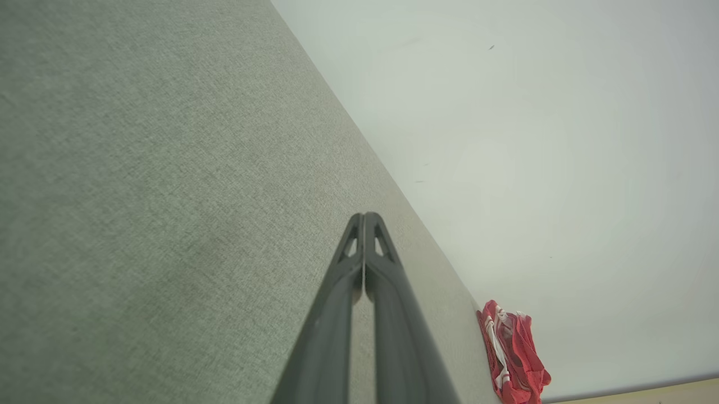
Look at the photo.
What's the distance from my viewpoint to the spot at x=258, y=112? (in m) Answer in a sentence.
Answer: I'd estimate 0.247 m.
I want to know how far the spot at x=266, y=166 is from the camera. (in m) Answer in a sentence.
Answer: I'd estimate 0.225 m.
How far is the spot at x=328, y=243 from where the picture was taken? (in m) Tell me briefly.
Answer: 0.253 m, roughly.
